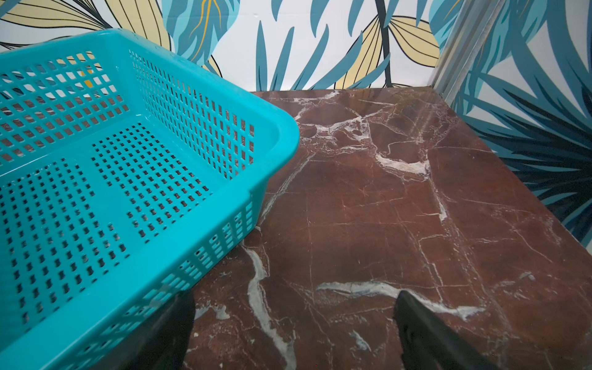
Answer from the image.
The side offset from the fingertips to the basket at (142, 153) works out to 7.9 in to the left.
From the viewpoint of this photo, the basket at (142, 153) is 11.0 in away.
